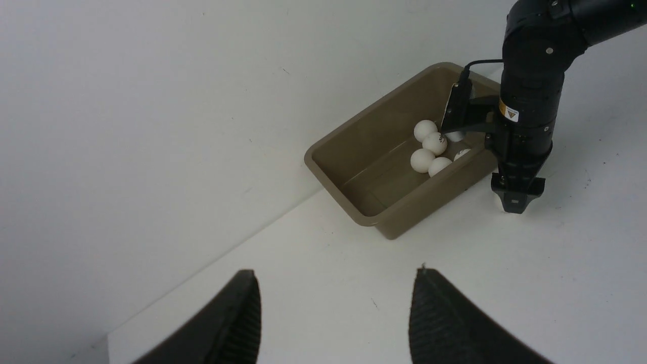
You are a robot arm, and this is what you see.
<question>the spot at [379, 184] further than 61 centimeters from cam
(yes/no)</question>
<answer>Yes</answer>
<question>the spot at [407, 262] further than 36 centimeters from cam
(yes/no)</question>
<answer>Yes</answer>
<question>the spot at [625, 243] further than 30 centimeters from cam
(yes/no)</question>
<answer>Yes</answer>
